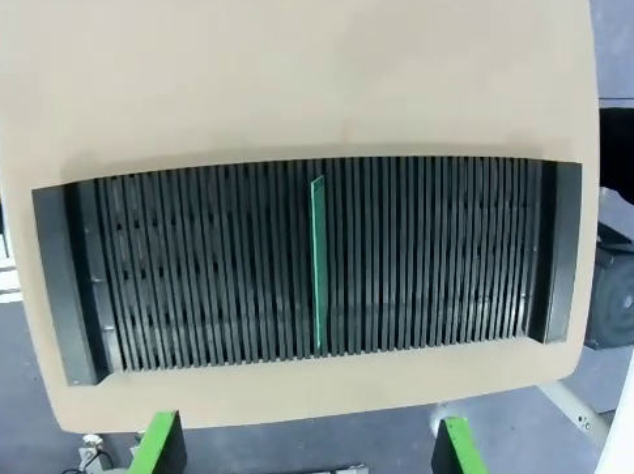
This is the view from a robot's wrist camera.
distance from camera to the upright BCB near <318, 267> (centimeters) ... 39.2
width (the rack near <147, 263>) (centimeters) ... 17.9
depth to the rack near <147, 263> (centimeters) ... 38.7
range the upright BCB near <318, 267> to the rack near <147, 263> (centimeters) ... 14.7
